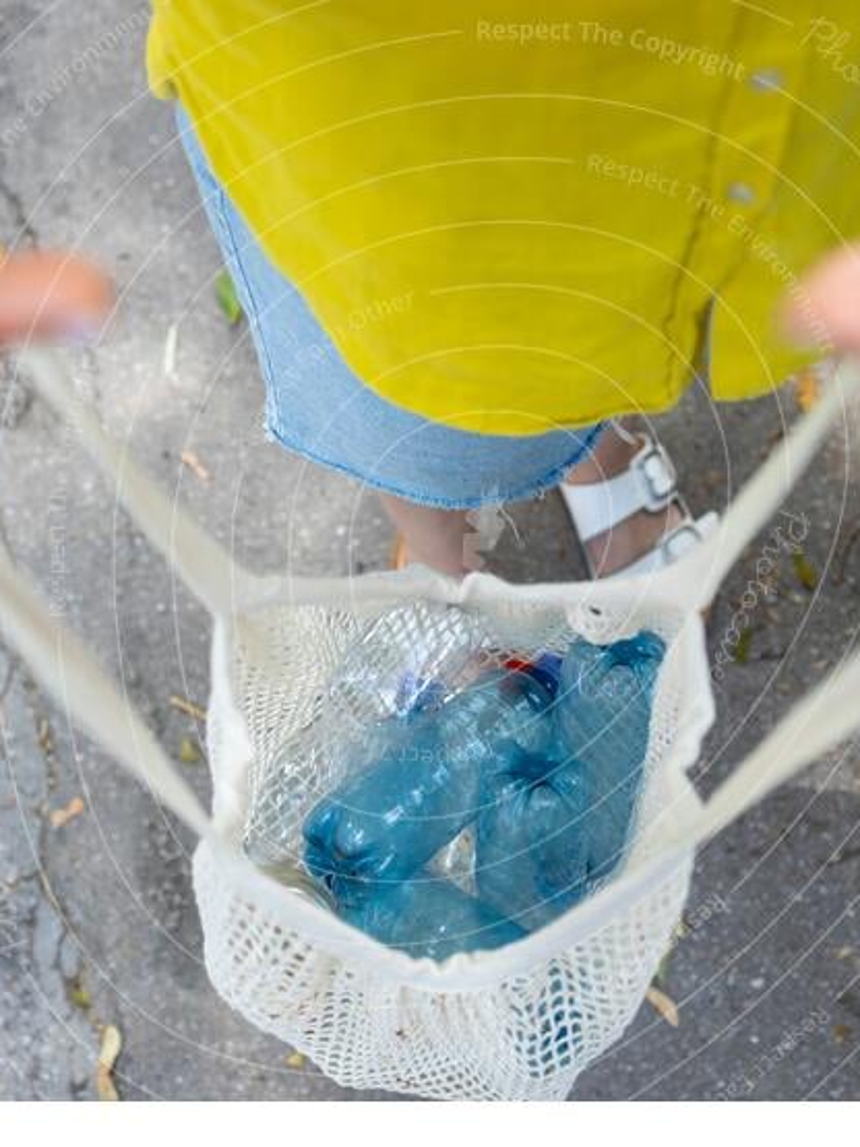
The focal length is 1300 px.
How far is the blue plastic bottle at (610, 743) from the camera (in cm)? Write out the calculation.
Edge pixels: (634, 636), (589, 884)
Actual size ≈ 12.4 cm
Size in pixels = √((634 - 589)² + (884 - 636)²) = 252 px
Distance from the camera = focal length · actual size / size in pixels = 1300 · 12.4 / 252 = 64.0 cm
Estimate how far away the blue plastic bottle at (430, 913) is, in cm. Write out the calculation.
Edge pixels: (336, 907), (524, 932)
Actual size ≈ 8.8 cm
Size in pixels = √((524 - 336)² + (932 - 907)²) = 190 px
Distance from the camera = focal length · actual size / size in pixels = 1300 · 8.8 / 190 = 60.2 cm
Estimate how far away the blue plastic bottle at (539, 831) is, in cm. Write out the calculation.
Edge pixels: (523, 751), (533, 932)
Actual size ≈ 8.5 cm
Size in pixels = √((533 - 523)² + (932 - 751)²) = 181 px
Distance from the camera = focal length · actual size / size in pixels = 1300 · 8.5 / 181 = 61.0 cm
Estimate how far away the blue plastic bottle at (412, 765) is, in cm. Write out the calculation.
Edge pixels: (532, 665), (330, 891)
Actual size ≈ 14.6 cm
Size in pixels = √((532 - 330)² + (891 - 665)²) = 303 px
Distance from the camera = focal length · actual size / size in pixels = 1300 · 14.6 / 303 = 62.6 cm
